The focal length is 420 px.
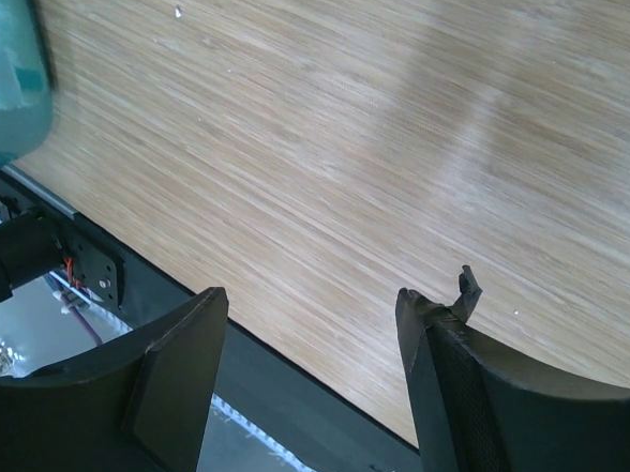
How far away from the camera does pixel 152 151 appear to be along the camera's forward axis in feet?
1.014

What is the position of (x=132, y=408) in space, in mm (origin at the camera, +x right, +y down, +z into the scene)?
(-33, 31, 75)

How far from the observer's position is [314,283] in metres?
0.283

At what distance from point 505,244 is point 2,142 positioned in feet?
1.193

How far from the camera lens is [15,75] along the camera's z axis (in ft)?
0.995

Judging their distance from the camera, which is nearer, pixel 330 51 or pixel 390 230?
pixel 330 51

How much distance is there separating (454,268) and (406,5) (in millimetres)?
130

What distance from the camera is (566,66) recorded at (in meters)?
0.162

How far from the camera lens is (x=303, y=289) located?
291 millimetres

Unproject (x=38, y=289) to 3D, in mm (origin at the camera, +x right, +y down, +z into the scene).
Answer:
(-357, 69, 536)

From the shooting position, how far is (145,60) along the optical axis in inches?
10.77

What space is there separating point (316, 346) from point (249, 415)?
142mm

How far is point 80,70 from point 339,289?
0.248 meters

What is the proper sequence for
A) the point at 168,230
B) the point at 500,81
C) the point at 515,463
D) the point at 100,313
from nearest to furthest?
the point at 515,463 < the point at 500,81 < the point at 168,230 < the point at 100,313

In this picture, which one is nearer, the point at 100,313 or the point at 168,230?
the point at 168,230

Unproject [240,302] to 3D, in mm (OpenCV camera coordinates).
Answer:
(-59, 53, 335)

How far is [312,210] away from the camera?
0.257 meters

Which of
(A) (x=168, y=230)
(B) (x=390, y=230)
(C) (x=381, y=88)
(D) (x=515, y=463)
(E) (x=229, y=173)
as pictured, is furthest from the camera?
(A) (x=168, y=230)

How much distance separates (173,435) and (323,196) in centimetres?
17.2

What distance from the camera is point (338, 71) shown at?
0.210 meters

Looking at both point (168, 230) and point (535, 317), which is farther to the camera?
point (168, 230)

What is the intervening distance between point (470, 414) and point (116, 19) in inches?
11.90

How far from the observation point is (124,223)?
0.370m
